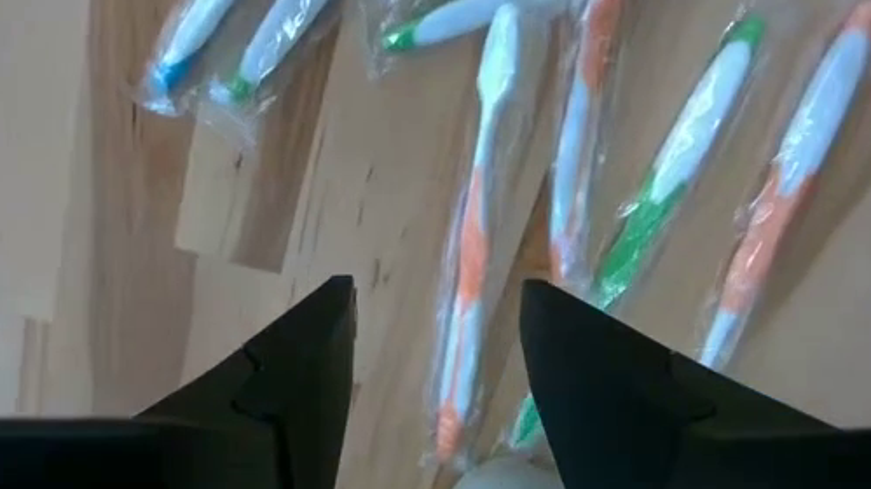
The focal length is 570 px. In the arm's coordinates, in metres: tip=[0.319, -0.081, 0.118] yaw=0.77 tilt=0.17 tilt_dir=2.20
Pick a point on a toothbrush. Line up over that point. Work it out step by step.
Toothbrush: pixel (831, 88)
Going straight down, the gripper lands at: (404, 213)
Offset right in the picture: about 0.153 m
Offset up in the picture: about 0.047 m
Picture right, in the arm's axes = (cos(yaw), sin(yaw)) = (cos(0.77), sin(0.77)) = (0.718, 0.696)
Picture up, in the arm's axes = (-sin(yaw), cos(yaw)) = (-0.696, 0.718)
Move = offset right * picture right + offset up * picture up = 0.153 * (0.718, 0.696) + 0.047 * (-0.696, 0.718) = (0.077, 0.140) m
Goal = tip + move = (0.319, -0.081) + (0.077, 0.140) = (0.396, 0.059) m
Length of the move = sqrt(0.077^2 + 0.140^2) = 0.160 m
Already lined up (within 0.02 m)? 0.160 >= 0.02, so no
